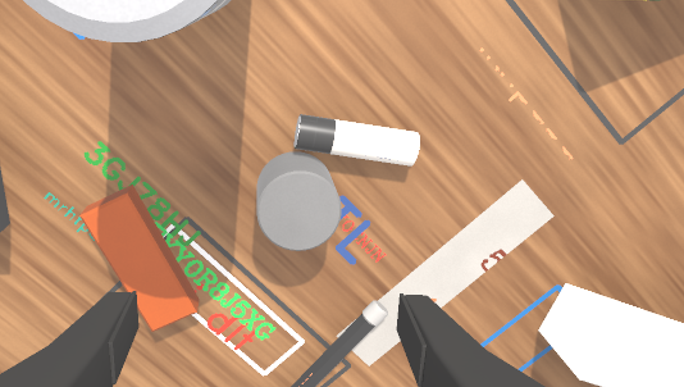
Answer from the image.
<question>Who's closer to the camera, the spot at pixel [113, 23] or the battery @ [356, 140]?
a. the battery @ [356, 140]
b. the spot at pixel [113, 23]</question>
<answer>b</answer>
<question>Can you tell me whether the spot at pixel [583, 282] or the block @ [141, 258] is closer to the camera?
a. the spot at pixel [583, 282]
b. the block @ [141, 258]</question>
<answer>b</answer>
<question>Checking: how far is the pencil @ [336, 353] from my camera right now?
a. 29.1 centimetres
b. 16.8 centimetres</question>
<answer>a</answer>
